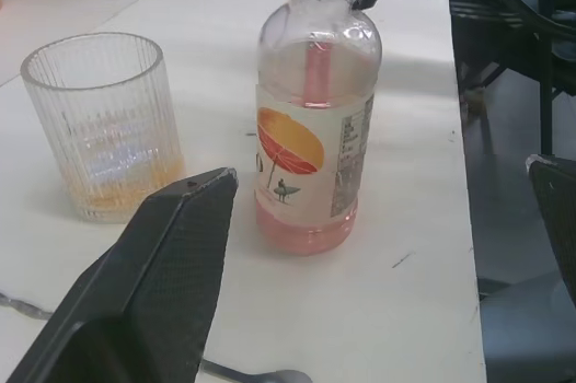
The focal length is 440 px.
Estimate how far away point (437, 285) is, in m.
0.239
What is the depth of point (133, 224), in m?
0.069
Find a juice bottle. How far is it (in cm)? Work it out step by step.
Location: (320, 51)
Edges: (258, 67), (378, 70)
Apparent span = sqrt((378 - 258)^2 + (70 - 67)^2) = 120 px
Real span ≈ 5.7 cm
Distance = focal length * real span / apparent span = 440 * 5.7 / 120 = 20.9 cm
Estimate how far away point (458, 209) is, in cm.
28.8
